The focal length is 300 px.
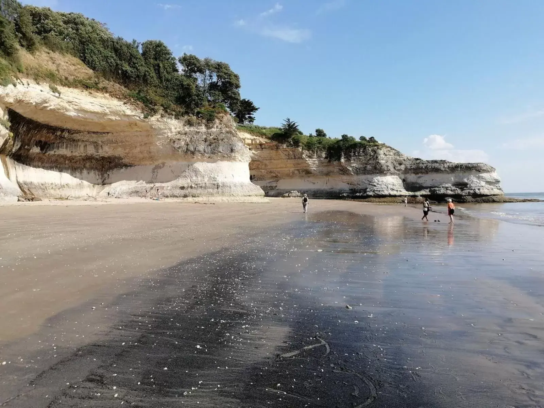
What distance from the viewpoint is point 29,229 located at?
8859 mm

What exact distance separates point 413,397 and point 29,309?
412cm

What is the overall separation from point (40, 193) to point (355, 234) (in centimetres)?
2318

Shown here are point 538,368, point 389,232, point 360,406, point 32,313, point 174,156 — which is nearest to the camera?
point 360,406

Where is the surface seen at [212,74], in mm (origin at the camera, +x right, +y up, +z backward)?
(-8709, 18940, -44000)

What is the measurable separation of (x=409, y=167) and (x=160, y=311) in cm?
4271

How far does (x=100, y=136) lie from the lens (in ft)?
82.9

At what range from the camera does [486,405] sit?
211 centimetres

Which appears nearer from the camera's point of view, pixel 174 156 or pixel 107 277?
pixel 107 277

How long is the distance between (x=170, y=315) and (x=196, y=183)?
24.5m

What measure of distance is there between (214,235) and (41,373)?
711 cm

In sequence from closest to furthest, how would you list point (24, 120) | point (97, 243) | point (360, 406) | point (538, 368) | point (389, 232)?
point (360, 406), point (538, 368), point (97, 243), point (389, 232), point (24, 120)

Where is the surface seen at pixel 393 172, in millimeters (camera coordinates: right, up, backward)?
(16583, 4279, -40781)

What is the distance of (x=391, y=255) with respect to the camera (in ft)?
23.4

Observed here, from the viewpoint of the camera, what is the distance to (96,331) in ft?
10.2

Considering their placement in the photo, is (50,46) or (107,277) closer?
(107,277)

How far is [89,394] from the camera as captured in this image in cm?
212

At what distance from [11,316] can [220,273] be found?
2.83 meters

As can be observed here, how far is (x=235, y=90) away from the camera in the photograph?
45844 millimetres

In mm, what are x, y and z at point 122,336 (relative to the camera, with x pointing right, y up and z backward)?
(-1511, -1336, -3031)

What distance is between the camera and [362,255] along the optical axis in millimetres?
7031

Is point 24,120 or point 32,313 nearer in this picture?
point 32,313

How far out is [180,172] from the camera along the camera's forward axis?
27.6 metres
